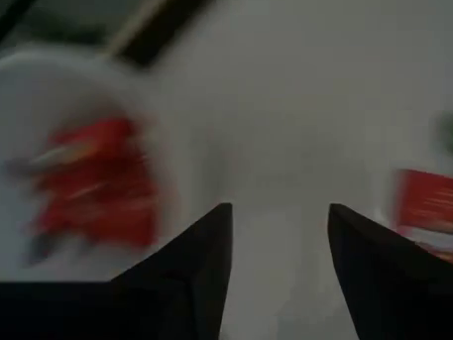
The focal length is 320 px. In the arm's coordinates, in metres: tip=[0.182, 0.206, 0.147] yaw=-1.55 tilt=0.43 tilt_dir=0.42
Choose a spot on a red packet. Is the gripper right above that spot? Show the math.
Red packet: pixel (452, 216)
Where the gripper would land: (303, 197)
Gap right in the image ≈ 0.110 m
Gap up in the image ≈ -0.014 m
Image right, in the arm's axes = (cos(yaw), sin(yaw)) = (cos(-1.55), sin(-1.55)) = (0.021, -1.000)
Image up, in the arm's axes = (-sin(yaw), cos(yaw)) = (1.000, 0.021)
Move = gap right × image right + gap up × image up = 0.110 × (0.021, -1.000) + (-0.014) × (1.000, 0.021) = (-0.012, -0.110) m
New position = tip + move = (0.182, 0.206) + (-0.012, -0.110) = (0.170, 0.096) m
Length of the move = √((-0.012)² + (-0.110)²) = 0.111 m
Lined up (within 0.02 m)? 0.111 ≥ 0.02, so no
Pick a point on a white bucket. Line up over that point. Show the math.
White bucket: pixel (55, 112)
Where the gripper would land: (303, 197)
Gap right in the image ≈ -0.155 m
Gap up in the image ≈ 0.057 m
Image right, in the arm's axes = (cos(yaw), sin(yaw)) = (cos(-1.55), sin(-1.55)) = (0.021, -1.000)
Image up, in the arm's axes = (-sin(yaw), cos(yaw)) = (1.000, 0.021)
Move = gap right × image right + gap up × image up = -0.155 × (0.021, -1.000) + 0.057 × (1.000, 0.021) = (0.054, 0.156) m
New position = tip + move = (0.182, 0.206) + (0.054, 0.156) = (0.236, 0.362) m
Length of the move = √(0.054² + 0.156²) = 0.165 m
Already lined up (within 0.02 m)? 0.165 ≥ 0.02, so no
